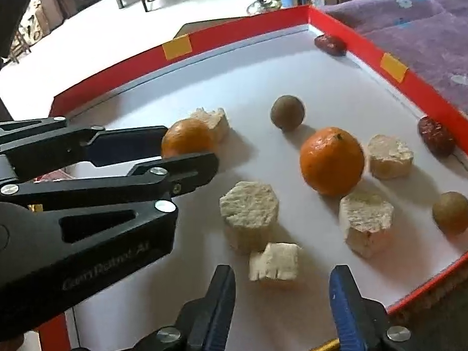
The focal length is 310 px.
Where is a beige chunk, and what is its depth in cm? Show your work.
Position in the image: (250, 207)
Edge pixels: (249, 181), (249, 252)
Size in pixels = 252 - 181 = 71 px
Physical size ≈ 3.2 cm
Distance from the camera = focal length * physical size / size in pixels = 310 * 3.2 / 71 = 14.0 cm
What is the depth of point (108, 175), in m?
0.185
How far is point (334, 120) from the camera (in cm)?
20.2
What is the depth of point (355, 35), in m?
0.227
